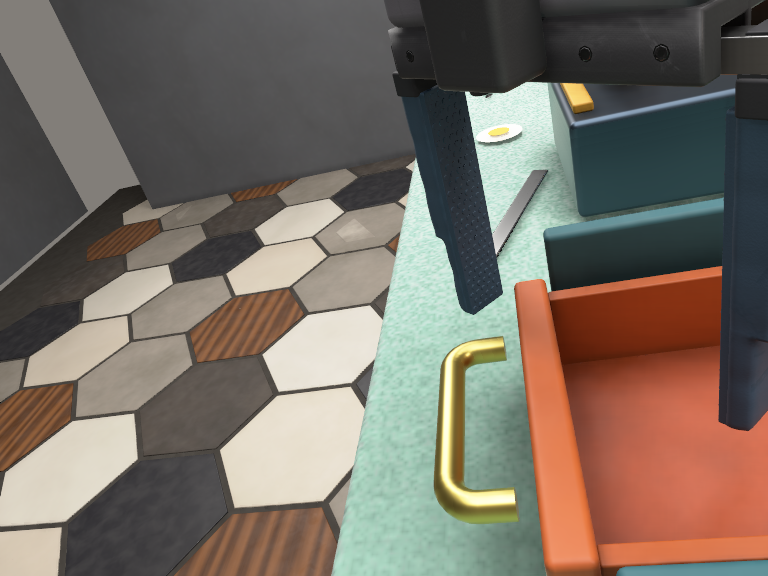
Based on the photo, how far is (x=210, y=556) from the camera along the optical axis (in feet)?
4.197

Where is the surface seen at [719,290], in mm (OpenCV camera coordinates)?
(158, 1, 292)

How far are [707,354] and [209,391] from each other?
1.637 m

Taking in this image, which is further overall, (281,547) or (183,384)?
(183,384)

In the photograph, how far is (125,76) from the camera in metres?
2.983

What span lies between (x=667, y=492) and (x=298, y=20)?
112.29 inches

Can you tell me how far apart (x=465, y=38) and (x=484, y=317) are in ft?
0.826

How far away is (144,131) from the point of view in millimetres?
3126

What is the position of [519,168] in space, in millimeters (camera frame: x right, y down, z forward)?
(134, -118, 611)

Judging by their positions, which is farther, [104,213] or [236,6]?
[104,213]

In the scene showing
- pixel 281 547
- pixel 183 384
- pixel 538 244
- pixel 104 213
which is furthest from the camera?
pixel 104 213

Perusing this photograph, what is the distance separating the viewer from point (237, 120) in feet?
9.964

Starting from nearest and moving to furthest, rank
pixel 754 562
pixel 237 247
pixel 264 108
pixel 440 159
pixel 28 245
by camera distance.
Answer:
pixel 754 562 → pixel 440 159 → pixel 237 247 → pixel 264 108 → pixel 28 245

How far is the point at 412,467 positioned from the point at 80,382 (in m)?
1.976

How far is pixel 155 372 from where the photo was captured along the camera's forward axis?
6.374 ft

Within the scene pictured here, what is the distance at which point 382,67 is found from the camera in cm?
281.9

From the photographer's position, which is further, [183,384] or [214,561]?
[183,384]

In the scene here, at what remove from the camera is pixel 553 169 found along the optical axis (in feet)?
1.929

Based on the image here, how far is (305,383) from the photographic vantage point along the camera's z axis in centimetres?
169.3

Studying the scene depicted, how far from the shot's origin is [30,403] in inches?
78.01

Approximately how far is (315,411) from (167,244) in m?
1.609

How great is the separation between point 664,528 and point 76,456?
1.768 metres

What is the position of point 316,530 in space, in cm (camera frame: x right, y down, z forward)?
(-13.8, 49.6, 126.5)
